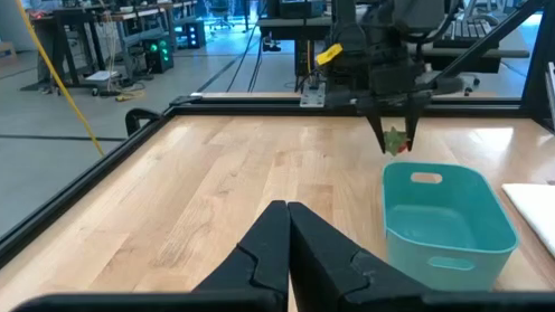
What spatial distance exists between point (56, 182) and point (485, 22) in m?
2.490

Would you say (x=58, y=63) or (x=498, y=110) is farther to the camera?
(x=58, y=63)

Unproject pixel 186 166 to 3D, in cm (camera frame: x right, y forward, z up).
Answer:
(-14.8, 57.9, -1.6)

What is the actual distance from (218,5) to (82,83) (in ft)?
6.996

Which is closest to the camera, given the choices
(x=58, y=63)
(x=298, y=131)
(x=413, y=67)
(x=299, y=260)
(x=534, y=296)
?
(x=534, y=296)

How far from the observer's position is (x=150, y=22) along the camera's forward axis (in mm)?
4856

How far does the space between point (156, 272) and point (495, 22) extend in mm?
1394

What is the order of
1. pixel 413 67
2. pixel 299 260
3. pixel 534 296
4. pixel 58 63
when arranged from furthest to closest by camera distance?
pixel 58 63
pixel 413 67
pixel 299 260
pixel 534 296

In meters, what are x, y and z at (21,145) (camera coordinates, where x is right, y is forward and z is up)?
(-2.136, 2.882, 0.084)

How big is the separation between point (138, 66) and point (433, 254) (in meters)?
5.157

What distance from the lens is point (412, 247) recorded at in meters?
0.319

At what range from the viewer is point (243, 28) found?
529.1 cm

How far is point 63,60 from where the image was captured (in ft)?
13.365

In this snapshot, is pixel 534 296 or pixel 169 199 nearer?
pixel 534 296

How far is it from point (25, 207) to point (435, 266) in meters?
2.380

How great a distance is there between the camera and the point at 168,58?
4.954m

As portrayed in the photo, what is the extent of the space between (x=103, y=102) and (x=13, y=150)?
1311mm

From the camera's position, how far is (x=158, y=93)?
13.320ft

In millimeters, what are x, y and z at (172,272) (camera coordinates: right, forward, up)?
(-107, 362, -119)

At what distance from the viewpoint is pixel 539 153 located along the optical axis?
1.909 feet

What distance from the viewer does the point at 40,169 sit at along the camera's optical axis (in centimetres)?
249.4

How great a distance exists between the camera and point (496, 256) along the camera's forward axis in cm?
30.2
